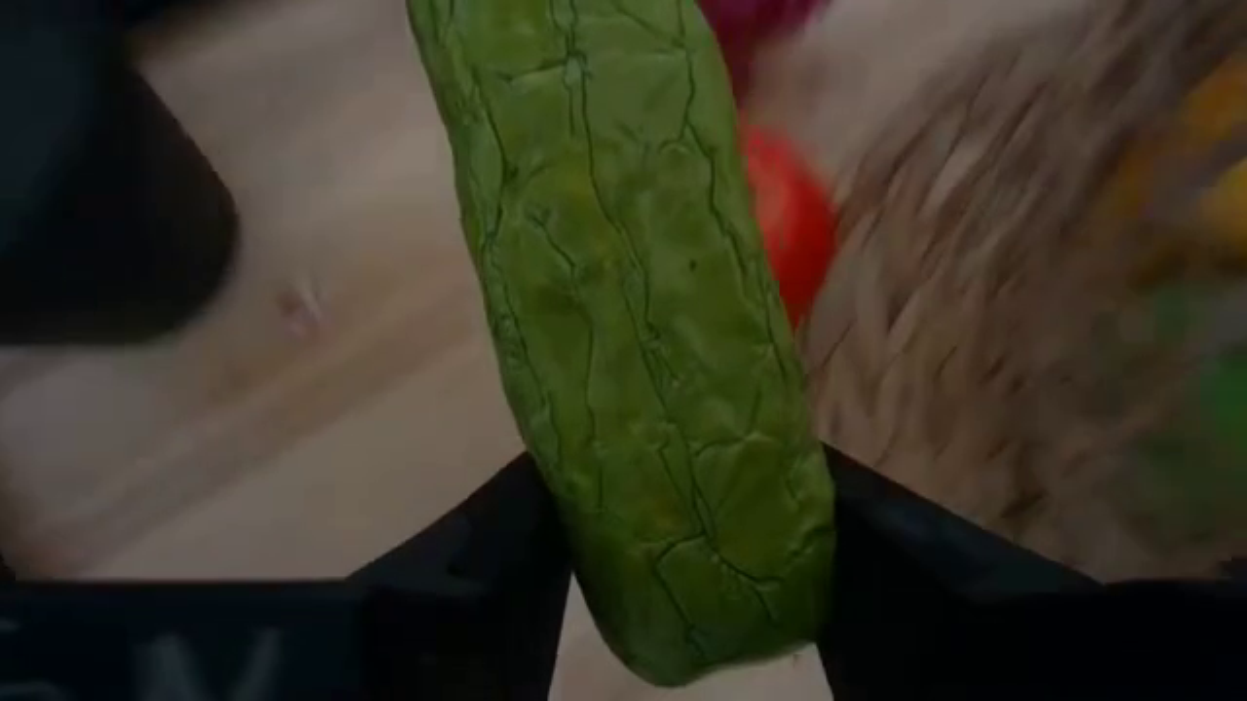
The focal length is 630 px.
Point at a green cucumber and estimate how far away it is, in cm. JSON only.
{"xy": [638, 324], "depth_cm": 7.6}
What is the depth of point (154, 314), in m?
0.20
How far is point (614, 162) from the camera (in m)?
0.07
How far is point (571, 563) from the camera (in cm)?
8.4
